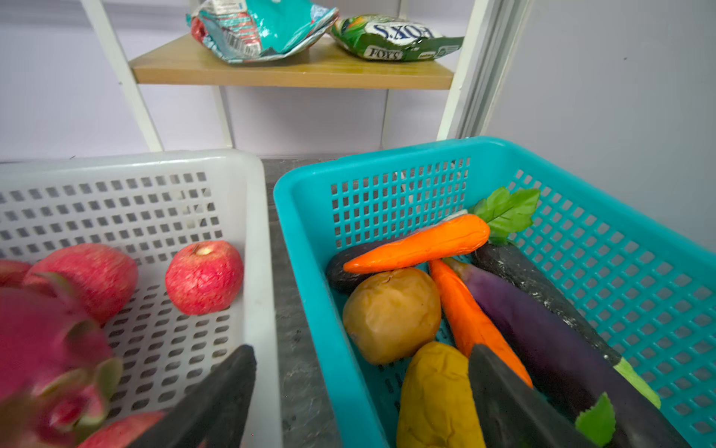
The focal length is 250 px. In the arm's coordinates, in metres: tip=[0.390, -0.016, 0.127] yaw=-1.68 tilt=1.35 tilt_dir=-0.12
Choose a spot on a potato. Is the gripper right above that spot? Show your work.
Potato: at (391, 314)
Going straight down, the gripper lands at: (358, 366)
Gap right in the image: about 0.024 m
Gap up in the image: about 0.053 m
Image right, in the arm's axes = (cos(yaw), sin(yaw)) = (cos(-1.68), sin(-1.68)) = (-0.109, -0.994)
Image up, in the arm's axes = (-sin(yaw), cos(yaw)) = (0.994, -0.109)
Move = gap right * image right + gap up * image up = 0.024 * (-0.109, -0.994) + 0.053 * (0.994, -0.109) = (0.050, -0.030) m
New position = tip + move = (0.390, -0.016) + (0.050, -0.030) = (0.440, -0.046) m
Length of the move = sqrt(0.050^2 + (-0.030)^2) = 0.058 m
Lined up (within 0.02 m)? 0.058 >= 0.02, so no
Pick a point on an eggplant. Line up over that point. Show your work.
Eggplant: at (542, 330)
Going straight down, the gripper lands at: (358, 366)
Gap right in the image: about 0.124 m
Gap up in the image: about 0.043 m
Image right, in the arm's axes = (cos(yaw), sin(yaw)) = (cos(-1.68), sin(-1.68)) = (-0.109, -0.994)
Image up, in the arm's axes = (-sin(yaw), cos(yaw)) = (0.994, -0.109)
Move = gap right * image right + gap up * image up = 0.124 * (-0.109, -0.994) + 0.043 * (0.994, -0.109) = (0.029, -0.128) m
New position = tip + move = (0.390, -0.016) + (0.029, -0.128) = (0.419, -0.144) m
Length of the move = sqrt(0.029^2 + (-0.128)^2) = 0.131 m
Lined up before the move (within 0.02 m)? 0.131 >= 0.02, so no
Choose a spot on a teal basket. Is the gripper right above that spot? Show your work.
Teal basket: at (388, 155)
Going straight down, the gripper lands at: (358, 366)
Gap right in the image: about 0.026 m
Gap up in the image: about 0.163 m
Image right, in the arm's axes = (cos(yaw), sin(yaw)) = (cos(-1.68), sin(-1.68)) = (-0.109, -0.994)
Image up, in the arm's axes = (-sin(yaw), cos(yaw)) = (0.994, -0.109)
Move = gap right * image right + gap up * image up = 0.026 * (-0.109, -0.994) + 0.163 * (0.994, -0.109) = (0.159, -0.044) m
New position = tip + move = (0.390, -0.016) + (0.159, -0.044) = (0.549, -0.060) m
Length of the move = sqrt(0.159^2 + (-0.044)^2) = 0.165 m
Lined up (within 0.02 m)? 0.165 >= 0.02, so no
